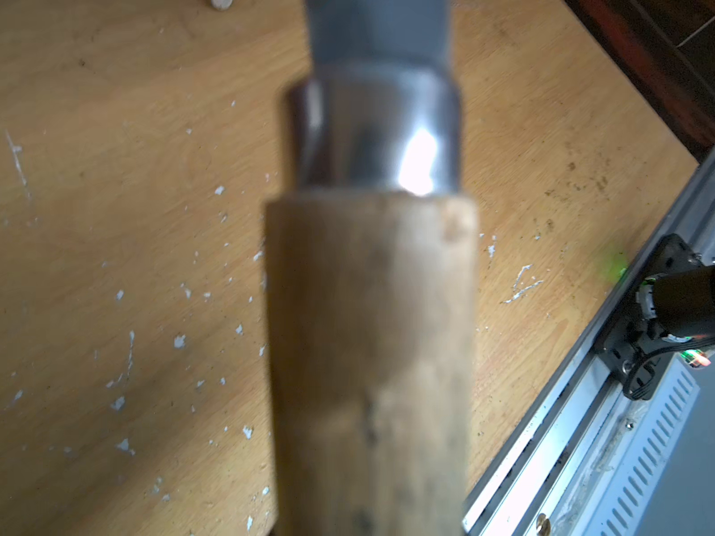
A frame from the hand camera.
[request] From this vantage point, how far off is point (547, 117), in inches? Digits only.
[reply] 14.9
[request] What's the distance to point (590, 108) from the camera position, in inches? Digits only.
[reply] 15.9
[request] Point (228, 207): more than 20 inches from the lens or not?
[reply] nope
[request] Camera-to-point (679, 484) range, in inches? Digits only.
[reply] 11.2
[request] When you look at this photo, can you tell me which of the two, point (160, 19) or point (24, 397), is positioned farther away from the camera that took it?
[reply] point (160, 19)
